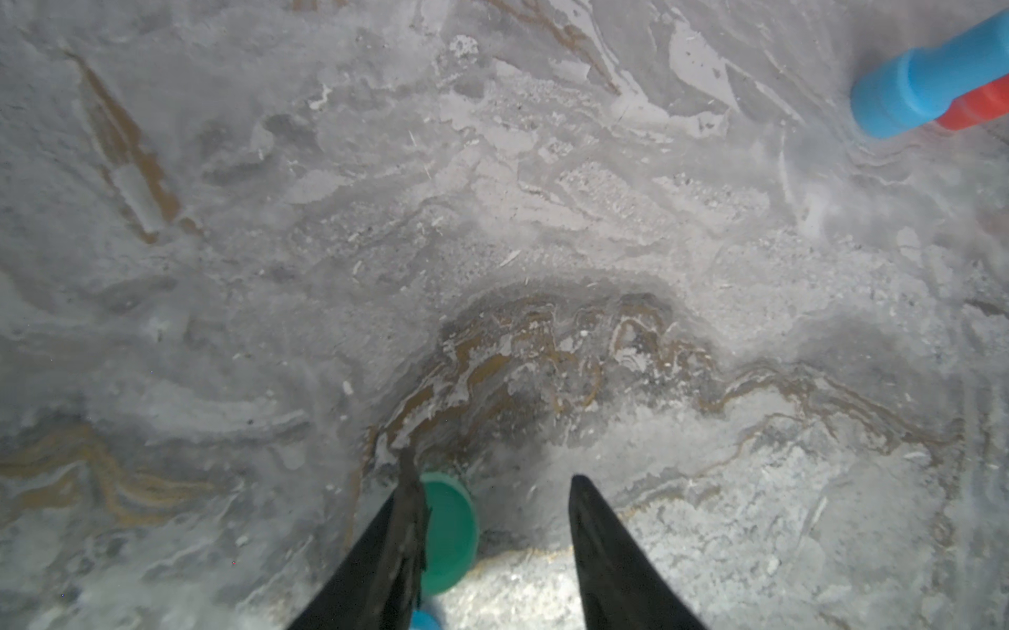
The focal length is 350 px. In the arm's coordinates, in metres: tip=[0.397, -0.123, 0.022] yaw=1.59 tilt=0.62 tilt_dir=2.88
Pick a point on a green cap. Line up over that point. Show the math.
Green cap: pixel (450, 531)
Where the gripper would land: (490, 480)
Offset right in the picture: about -0.012 m
Offset up in the picture: about -0.010 m
Picture right, in the arm's axes = (cos(yaw), sin(yaw)) = (cos(1.59), sin(1.59)) = (-0.019, 1.000)
Picture up, in the arm's axes = (-sin(yaw), cos(yaw)) = (-1.000, -0.019)
Move = offset right * picture right + offset up * picture up = -0.012 * (-0.019, 1.000) + (-0.010) * (-1.000, -0.019) = (0.010, -0.012) m
Goal = tip + move = (0.397, -0.123) + (0.010, -0.012) = (0.407, -0.135) m
Length of the move = sqrt(0.010^2 + (-0.012)^2) = 0.016 m
Lined up already (within 0.02 m)? 0.016 < 0.02, so yes
